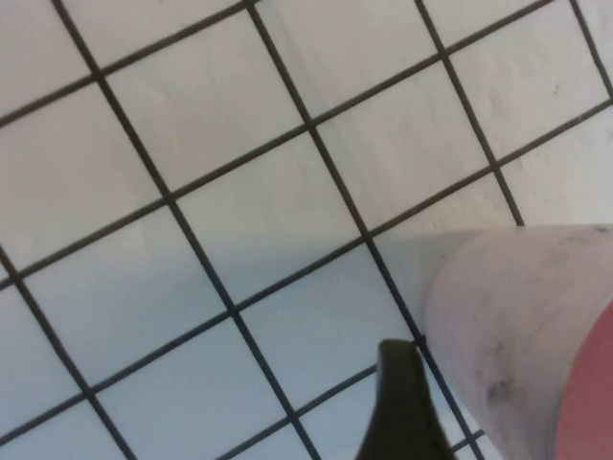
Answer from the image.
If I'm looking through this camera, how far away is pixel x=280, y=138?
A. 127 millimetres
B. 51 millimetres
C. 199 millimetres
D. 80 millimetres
C
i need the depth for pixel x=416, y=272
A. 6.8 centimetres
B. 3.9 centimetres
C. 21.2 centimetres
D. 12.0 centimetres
C
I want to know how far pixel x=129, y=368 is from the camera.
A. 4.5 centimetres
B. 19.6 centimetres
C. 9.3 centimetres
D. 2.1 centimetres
B
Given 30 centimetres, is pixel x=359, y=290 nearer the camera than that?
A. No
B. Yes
B
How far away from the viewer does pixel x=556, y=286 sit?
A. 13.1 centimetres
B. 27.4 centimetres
A
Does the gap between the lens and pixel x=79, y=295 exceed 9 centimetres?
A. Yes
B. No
A
